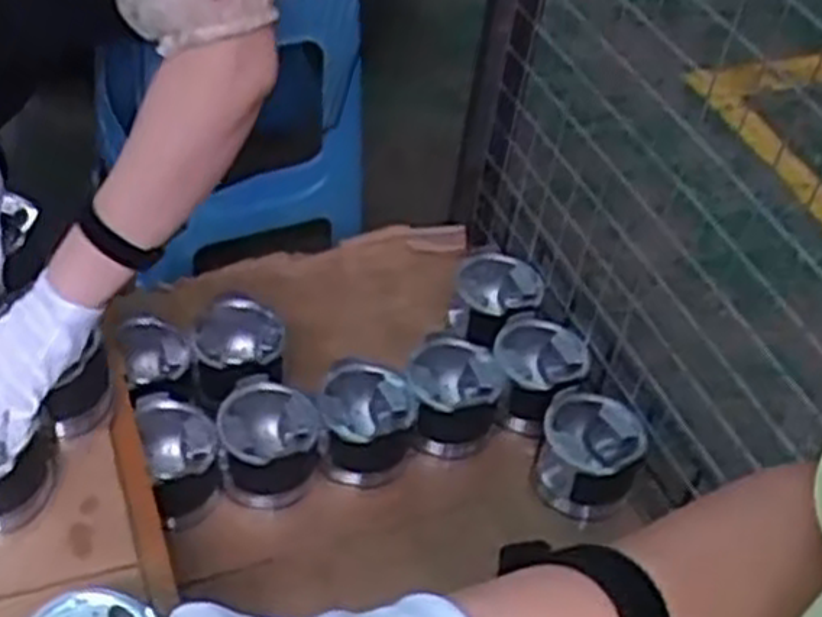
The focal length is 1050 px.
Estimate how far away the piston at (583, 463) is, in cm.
101.1
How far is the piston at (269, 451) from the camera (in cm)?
103.2
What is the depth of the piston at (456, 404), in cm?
104.8
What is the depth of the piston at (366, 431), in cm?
102.0
